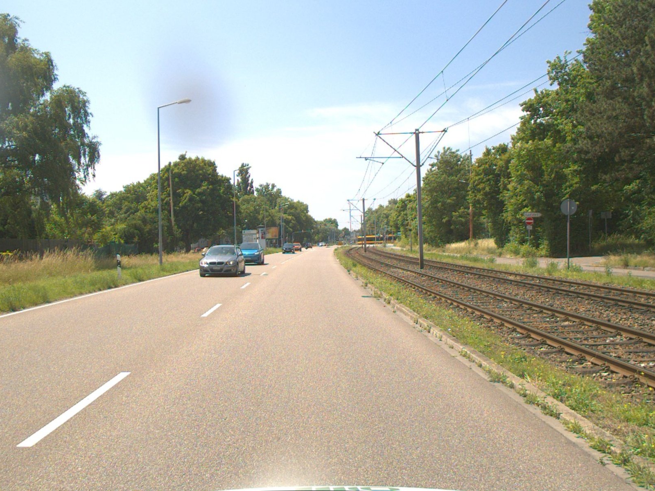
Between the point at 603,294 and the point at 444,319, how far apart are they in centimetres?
638

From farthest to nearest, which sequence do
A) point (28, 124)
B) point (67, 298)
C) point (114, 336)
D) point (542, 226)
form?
point (542, 226), point (28, 124), point (67, 298), point (114, 336)

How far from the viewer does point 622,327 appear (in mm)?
11221

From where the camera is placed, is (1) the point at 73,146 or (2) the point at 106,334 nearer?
(2) the point at 106,334

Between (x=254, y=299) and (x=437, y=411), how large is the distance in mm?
12071

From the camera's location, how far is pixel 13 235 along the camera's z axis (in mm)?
47078

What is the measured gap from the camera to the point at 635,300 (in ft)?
48.5

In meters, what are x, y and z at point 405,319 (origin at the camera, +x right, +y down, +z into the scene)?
(1.56, 1.43, 13.41)

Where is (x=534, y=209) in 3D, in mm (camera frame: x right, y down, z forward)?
(16134, -2676, 52039)

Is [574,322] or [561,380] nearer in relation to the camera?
[561,380]

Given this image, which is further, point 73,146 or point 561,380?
point 73,146

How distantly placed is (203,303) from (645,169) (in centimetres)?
2773

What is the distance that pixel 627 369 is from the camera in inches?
311

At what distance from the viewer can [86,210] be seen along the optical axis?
52.3 m

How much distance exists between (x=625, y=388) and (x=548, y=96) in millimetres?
38011

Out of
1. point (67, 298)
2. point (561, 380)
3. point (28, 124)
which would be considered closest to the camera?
point (561, 380)

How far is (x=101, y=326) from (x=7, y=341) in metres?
1.99

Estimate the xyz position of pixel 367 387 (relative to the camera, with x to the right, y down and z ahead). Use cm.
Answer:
(42, 143, 702)

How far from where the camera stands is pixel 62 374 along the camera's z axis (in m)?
7.40

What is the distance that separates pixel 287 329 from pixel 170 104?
25205 mm

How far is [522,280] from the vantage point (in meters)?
22.5

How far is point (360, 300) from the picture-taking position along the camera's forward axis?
17743 millimetres

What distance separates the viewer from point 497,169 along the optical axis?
5994 cm
